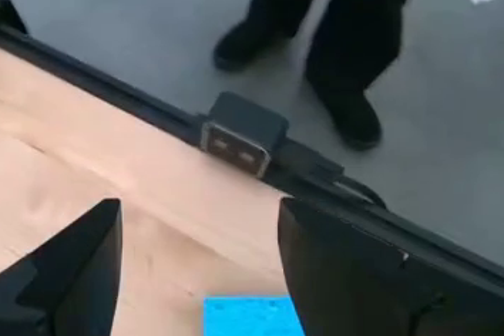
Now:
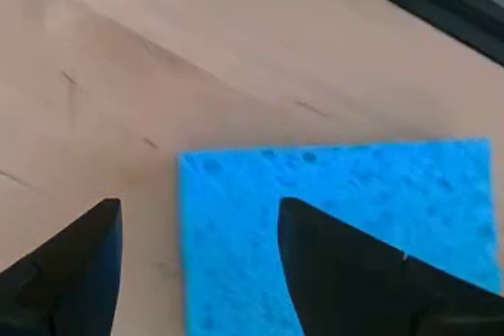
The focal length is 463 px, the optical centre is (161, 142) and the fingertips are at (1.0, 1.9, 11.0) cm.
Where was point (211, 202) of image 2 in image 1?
[218, 327]
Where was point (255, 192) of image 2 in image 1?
[242, 322]
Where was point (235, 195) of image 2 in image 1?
[231, 323]
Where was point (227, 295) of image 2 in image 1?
out of view
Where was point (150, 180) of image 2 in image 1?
[188, 314]
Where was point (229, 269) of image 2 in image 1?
out of view
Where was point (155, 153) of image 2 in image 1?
[192, 298]
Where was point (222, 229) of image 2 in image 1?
out of view
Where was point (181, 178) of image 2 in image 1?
[203, 313]
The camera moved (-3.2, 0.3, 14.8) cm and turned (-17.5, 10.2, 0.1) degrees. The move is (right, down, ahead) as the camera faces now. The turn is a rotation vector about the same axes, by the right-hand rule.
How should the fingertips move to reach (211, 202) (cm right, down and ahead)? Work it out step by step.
Match in image 1: (218, 327)
Lens distortion: small
With the camera's turn undone = (218, 327) rotated by (17.5, -10.2, -0.1) degrees = (134, 176)
Shift in x = 134 - 211 = -77 px
Pixels from centre = 134 - 161 = -27 px
Depth = (focal length * move right - pixels from centre * move ahead) / shift = (463 * (-3.2) - (-27) * 14.8) / (-77) = (-1481.6 - (-399.6)) / (-77) = -1082 / (-77) = 14.1 cm
Right of the camera = (x - centre x) * depth / focal length = (211 - 161) * 14.1 / 463 = 1.5 cm
Down from the camera = (y - centre y) * depth / focal length = (202 - 142) * 14.1 / 463 = 1.8 cm
From the fingertips = (right, down, depth) - fingertips = (1.5, 1.8, 14.1) - (1.0, 1.9, 11.0) = (0.5, -0.1, 3.1) cm
If I closed now, would that point be between the fingertips? no
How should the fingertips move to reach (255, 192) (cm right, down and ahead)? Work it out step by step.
Match in image 1: (242, 322)
Lens distortion: small
With the camera's turn undone = (242, 322) rotated by (17.5, -10.2, -0.1) degrees = (156, 171)
Shift in x = 156 - 255 = -99 px
Pixels from centre = 156 - 161 = -5 px
Depth = (focal length * move right - pixels from centre * move ahead) / shift = (463 * (-3.2) - (-5) * 14.8) / (-99) = (-1481.6 - (-74)) / (-99) = -1407.6 / (-99) = 14.2 cm
Right of the camera = (x - centre x) * depth / focal length = (255 - 161) * 14.2 / 463 = 2.9 cm
Down from the camera = (y - centre y) * depth / focal length = (192 - 142) * 14.2 / 463 = 1.5 cm
From the fingertips = (right, down, depth) - fingertips = (2.9, 1.5, 14.2) - (1.0, 1.9, 11.0) = (1.9, -0.4, 3.2) cm
If I closed now, would that point be between the fingertips? no
